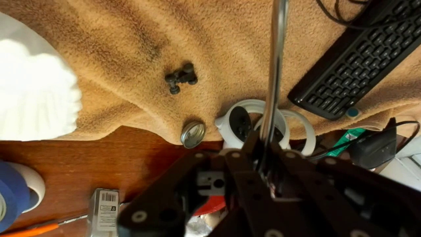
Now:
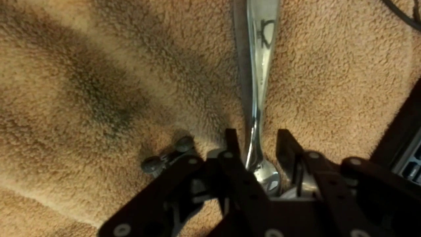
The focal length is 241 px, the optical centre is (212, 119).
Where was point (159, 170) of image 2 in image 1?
[173, 81]
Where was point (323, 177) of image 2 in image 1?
on the gripper
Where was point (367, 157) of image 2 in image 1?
[291, 87]
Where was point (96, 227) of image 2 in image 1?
[136, 107]
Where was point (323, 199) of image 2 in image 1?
on the gripper
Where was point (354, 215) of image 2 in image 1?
on the gripper
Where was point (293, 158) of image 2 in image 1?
on the gripper
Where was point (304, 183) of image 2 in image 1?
on the gripper
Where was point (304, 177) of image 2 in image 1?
on the gripper
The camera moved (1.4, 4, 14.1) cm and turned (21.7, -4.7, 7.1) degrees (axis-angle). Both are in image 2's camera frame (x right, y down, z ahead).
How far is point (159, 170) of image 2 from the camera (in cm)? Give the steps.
Match in image 1: (173, 81)
Lens distortion: small
Corrected for the turn = (173, 81) rotated by (-21.7, 4.7, -7.1) degrees = (194, 177)
Shift in x = 194 - 159 = 35 px
Pixels from centre = 194 - 212 = -18 px
Depth = (focal length · move right - pixels from centre · move ahead) / shift = (241 · 1.4 - (-18) · 14.1) / 35 = (337.4 - (-253.8)) / 35 = 591.2 / 35 = 16.9 cm
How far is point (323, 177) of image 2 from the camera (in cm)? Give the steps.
Match in image 1: it moves with the camera, so can't triangulate
Depth by eye ≈ 10.0 cm
